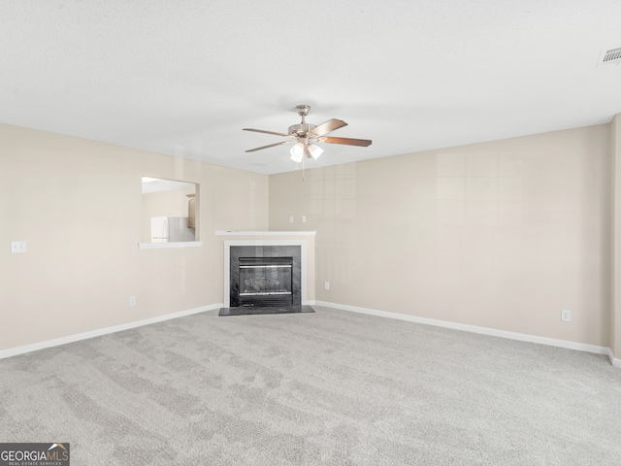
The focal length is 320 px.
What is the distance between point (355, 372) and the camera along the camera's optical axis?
9.57 feet

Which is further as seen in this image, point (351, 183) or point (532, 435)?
point (351, 183)

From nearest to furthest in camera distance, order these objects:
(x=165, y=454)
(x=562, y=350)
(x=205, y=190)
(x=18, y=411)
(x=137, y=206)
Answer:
(x=165, y=454), (x=18, y=411), (x=562, y=350), (x=137, y=206), (x=205, y=190)

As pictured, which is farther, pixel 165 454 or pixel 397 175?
pixel 397 175

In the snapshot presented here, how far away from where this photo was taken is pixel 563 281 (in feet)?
11.6

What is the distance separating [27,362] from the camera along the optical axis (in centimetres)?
310

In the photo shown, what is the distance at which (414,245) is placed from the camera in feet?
15.0

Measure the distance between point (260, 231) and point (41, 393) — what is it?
3.57 m

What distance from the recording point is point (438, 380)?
2.77 m

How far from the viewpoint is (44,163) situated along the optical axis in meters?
3.52

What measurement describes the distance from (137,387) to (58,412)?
1.64ft

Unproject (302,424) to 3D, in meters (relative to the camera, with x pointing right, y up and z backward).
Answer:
(-0.05, -1.25, -2.12)

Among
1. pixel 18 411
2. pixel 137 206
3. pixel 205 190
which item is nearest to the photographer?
pixel 18 411

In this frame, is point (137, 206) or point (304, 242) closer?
point (137, 206)

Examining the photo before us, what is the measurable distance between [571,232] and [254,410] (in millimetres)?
3637

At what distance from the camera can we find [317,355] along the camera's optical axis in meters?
3.29

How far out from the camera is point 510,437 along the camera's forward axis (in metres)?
2.00

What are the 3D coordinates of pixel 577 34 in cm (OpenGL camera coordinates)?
(147, 109, -178)

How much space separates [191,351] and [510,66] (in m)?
3.68

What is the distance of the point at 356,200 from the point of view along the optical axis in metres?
5.13

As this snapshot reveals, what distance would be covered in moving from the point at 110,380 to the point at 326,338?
2183 millimetres

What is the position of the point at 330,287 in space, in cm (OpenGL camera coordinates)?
(33, -92, -544)

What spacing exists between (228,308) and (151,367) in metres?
2.30
